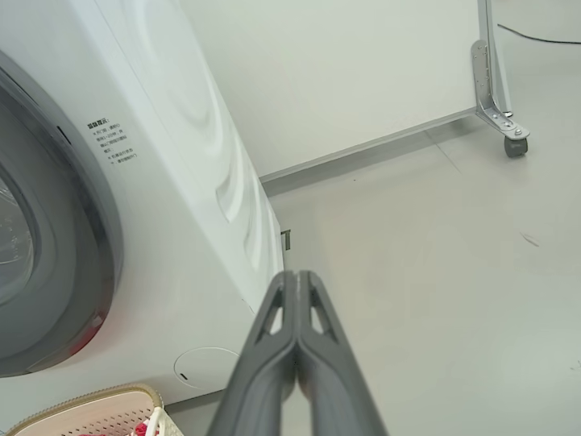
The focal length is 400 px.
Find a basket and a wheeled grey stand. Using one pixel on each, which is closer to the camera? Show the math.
Basket: at (107, 411), depth ~ 52.9 cm
Wheeled grey stand: at (516, 143), depth ~ 78.7 cm
Depths: 52.9 < 78.7
Closer to the camera: basket
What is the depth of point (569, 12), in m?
1.323
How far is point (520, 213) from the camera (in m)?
0.684
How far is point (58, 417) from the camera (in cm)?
53.3
